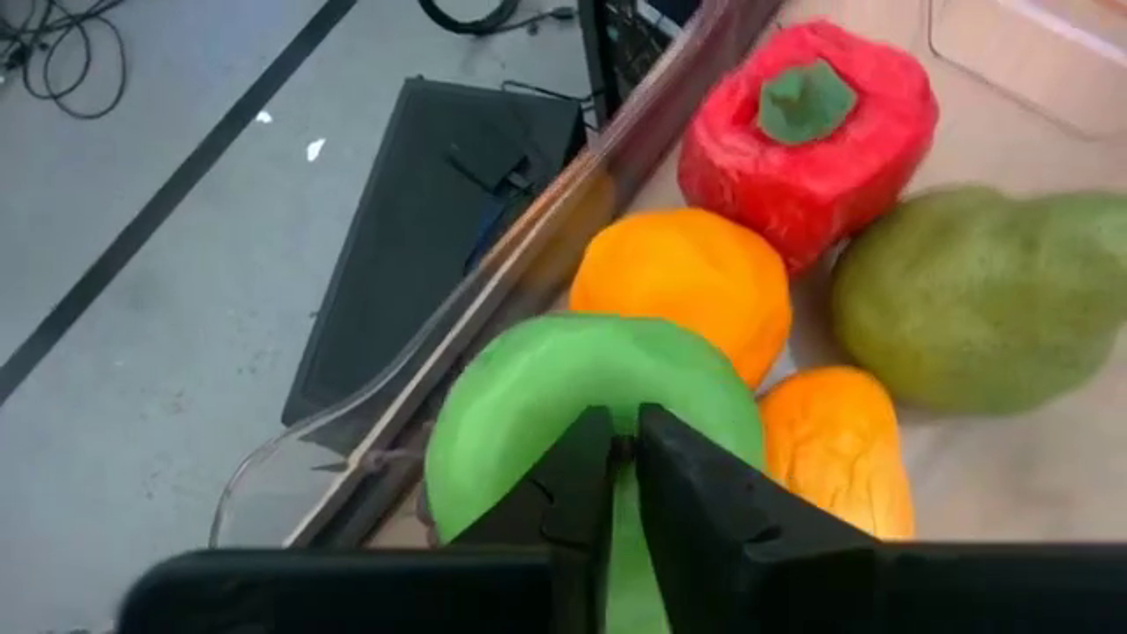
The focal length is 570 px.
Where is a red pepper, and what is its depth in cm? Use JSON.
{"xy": [809, 131], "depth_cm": 16.5}
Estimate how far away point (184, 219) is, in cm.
130.5
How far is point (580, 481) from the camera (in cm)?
7.3
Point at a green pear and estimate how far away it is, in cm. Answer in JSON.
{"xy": [987, 302], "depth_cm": 15.9}
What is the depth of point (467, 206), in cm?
65.0
